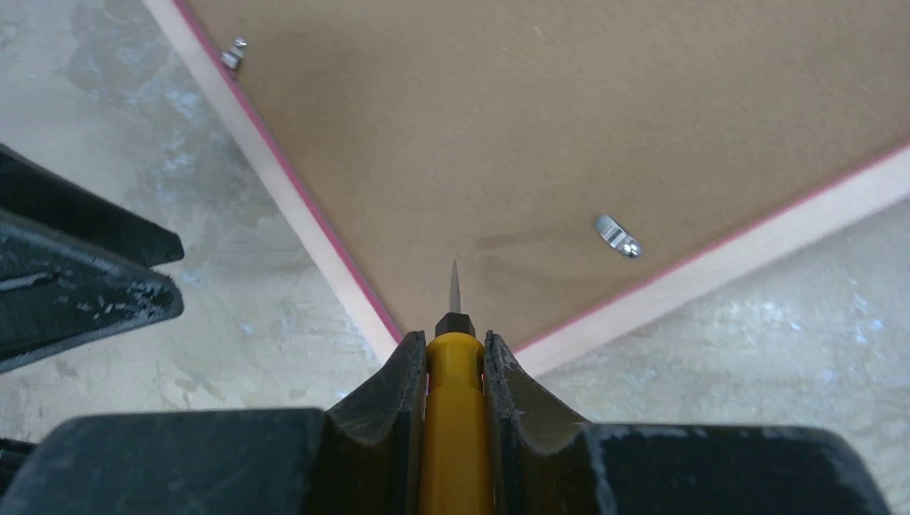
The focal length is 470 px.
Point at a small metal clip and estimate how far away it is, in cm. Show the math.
Pixel: (614, 235)
Edges: (597, 217), (637, 257)
Size in pixels = sqrt((637 - 597)^2 + (257 - 217)^2) = 57 px
Actual size: about 2.2 cm
Depth = focal length * actual size / size in pixels = 470 * 2.2 / 57 = 18.1 cm
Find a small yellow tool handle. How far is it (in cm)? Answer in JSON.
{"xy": [456, 483], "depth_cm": 9.1}
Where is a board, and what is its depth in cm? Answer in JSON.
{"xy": [450, 126], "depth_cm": 19.7}
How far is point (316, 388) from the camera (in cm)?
27.0
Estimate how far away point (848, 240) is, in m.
0.17
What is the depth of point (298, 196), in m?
0.22
